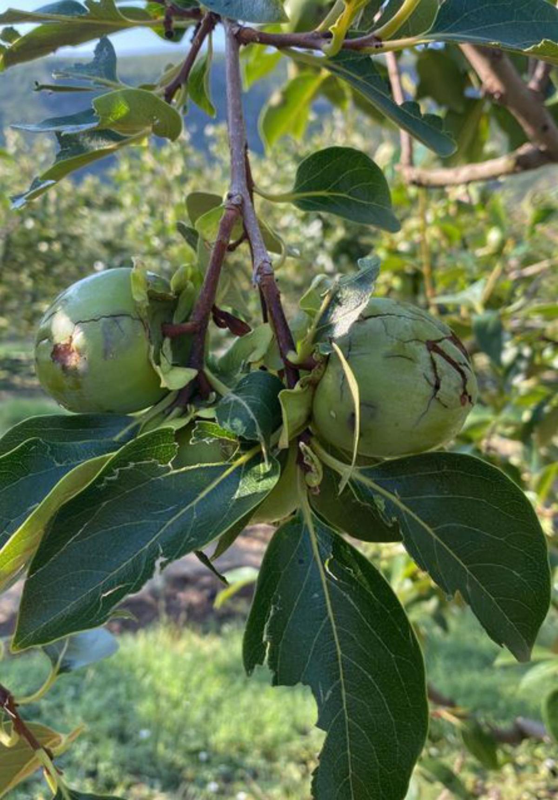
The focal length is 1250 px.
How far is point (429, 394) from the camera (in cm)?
45.6
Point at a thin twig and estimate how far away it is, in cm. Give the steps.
Pixel: (246, 203)
Opposite edges: (224, 24), (291, 386)
Size in pixels = sqrt((291 - 224)^2 + (386 - 24)^2) = 368 px
Physical size: about 14.9 cm
Distance from the camera = focal length * physical size / size in pixels = 1250 * 14.9 / 368 = 50.6 cm
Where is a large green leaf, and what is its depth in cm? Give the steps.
Pixel: (131, 532)
Opposite edges: (14, 642), (256, 448)
Size in pixels = sqrt((256 - 14)^2 + (642 - 448)^2) = 310 px
Physical size: about 10.7 cm
Distance from the camera = focal length * physical size / size in pixels = 1250 * 10.7 / 310 = 43.1 cm
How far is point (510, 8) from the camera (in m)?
0.528
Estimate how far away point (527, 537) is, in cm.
45.6
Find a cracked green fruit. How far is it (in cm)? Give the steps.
Pixel: (395, 384)
Opposite edges: (328, 441), (453, 334)
Size in pixels = sqrt((453 - 328)^2 + (441 - 334)^2) = 165 px
Physical size: about 6.0 cm
Distance from the camera = focal length * physical size / size in pixels = 1250 * 6.0 / 165 = 45.5 cm
